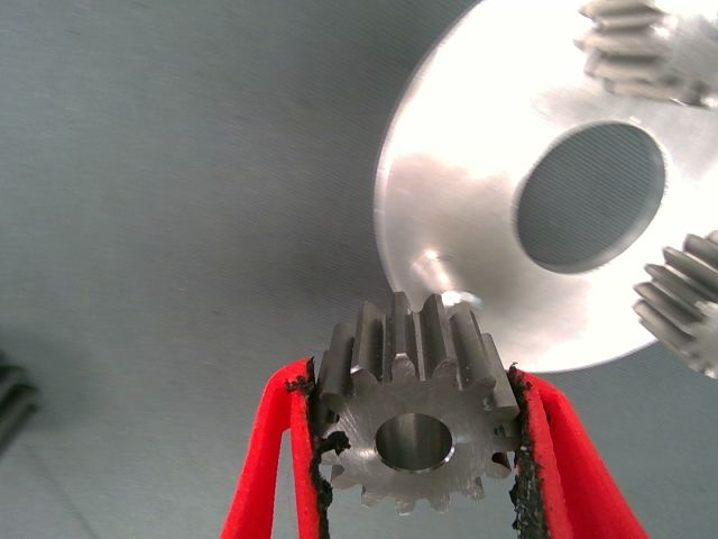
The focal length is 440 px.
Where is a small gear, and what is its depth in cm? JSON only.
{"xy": [415, 386], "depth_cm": 7.8}
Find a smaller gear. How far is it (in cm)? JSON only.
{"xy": [652, 49], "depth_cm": 10.4}
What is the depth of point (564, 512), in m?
0.063
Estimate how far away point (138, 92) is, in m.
0.126
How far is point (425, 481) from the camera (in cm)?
8.8
